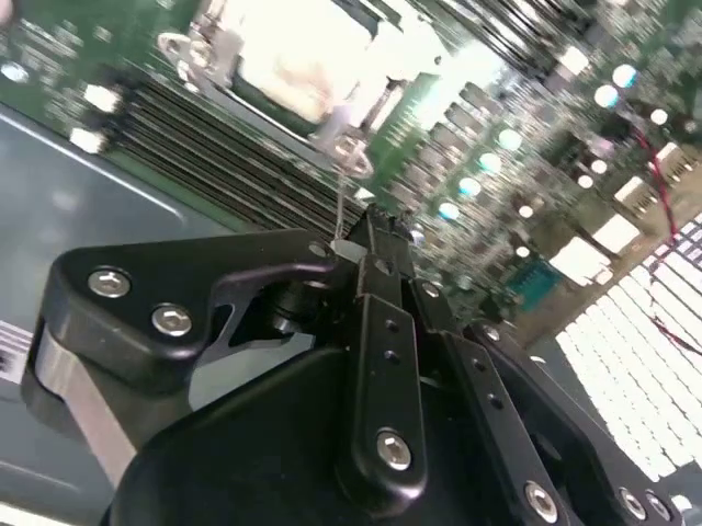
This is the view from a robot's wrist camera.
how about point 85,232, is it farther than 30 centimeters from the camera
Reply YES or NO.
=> NO
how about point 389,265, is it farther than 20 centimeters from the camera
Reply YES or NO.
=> NO
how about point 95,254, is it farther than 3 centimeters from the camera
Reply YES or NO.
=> YES
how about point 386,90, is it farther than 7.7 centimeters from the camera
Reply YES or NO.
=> YES
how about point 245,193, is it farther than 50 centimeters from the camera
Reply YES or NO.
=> NO
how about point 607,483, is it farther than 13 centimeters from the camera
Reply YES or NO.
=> NO
